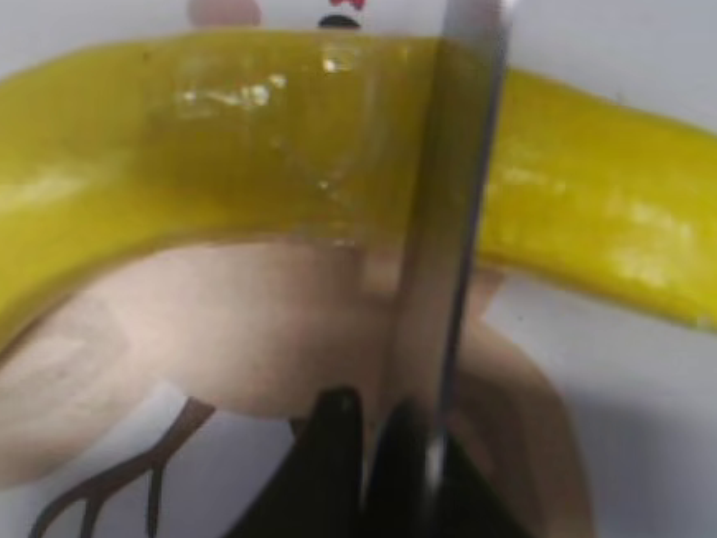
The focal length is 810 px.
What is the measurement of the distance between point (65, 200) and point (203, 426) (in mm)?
47

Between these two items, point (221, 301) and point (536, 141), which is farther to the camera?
point (221, 301)

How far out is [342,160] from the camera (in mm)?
110

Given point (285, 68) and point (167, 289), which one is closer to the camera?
point (285, 68)

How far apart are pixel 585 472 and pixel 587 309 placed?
2.8 cm

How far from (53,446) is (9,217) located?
0.045 meters

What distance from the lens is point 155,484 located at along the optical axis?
134 mm

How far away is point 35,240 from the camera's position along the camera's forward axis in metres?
0.105

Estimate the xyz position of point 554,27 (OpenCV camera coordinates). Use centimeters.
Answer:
(3.2, -4.0, 13.3)

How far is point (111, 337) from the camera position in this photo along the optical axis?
5.18 inches

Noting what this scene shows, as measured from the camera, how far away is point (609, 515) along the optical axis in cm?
14.2

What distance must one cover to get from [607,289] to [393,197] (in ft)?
0.108

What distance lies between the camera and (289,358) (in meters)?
0.134

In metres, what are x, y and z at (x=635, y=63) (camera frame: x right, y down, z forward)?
(0.046, -0.034, 0.135)

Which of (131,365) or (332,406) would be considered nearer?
(332,406)

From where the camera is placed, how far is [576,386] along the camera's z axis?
0.139 meters

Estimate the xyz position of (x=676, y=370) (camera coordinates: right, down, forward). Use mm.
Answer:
(55, 17, 141)

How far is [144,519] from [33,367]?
3.0cm

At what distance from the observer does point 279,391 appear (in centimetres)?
13.5

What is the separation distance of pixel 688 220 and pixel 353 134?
0.047 m

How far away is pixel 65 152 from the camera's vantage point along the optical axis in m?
0.104
